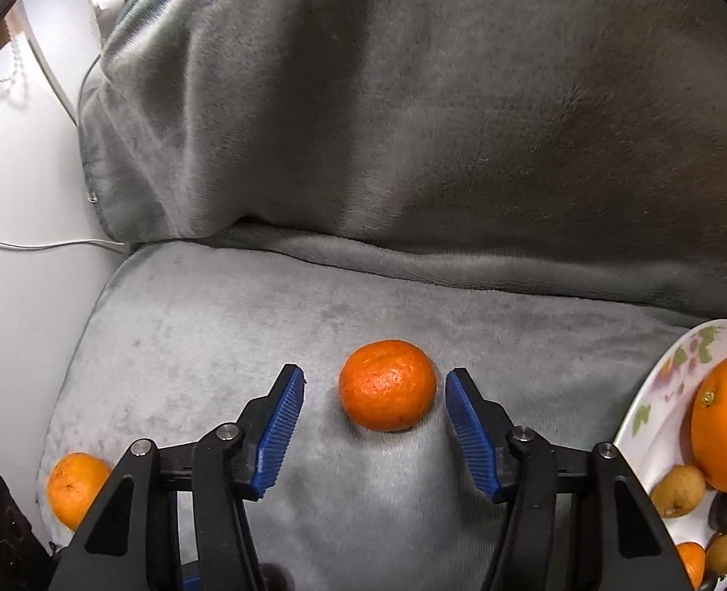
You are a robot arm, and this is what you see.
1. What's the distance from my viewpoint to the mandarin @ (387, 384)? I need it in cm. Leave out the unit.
11.1
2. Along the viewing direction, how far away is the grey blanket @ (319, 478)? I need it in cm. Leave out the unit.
12.4
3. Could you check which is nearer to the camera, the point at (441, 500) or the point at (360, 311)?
point at (441, 500)
